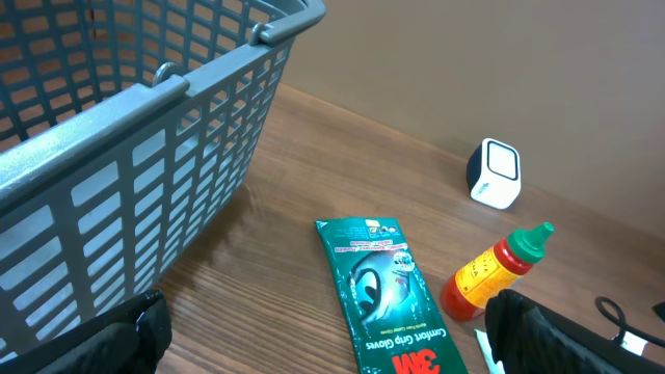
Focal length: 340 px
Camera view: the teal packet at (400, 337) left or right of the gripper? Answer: Right, as far as I can tell.
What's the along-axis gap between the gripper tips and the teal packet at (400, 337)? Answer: 21.0 cm more.
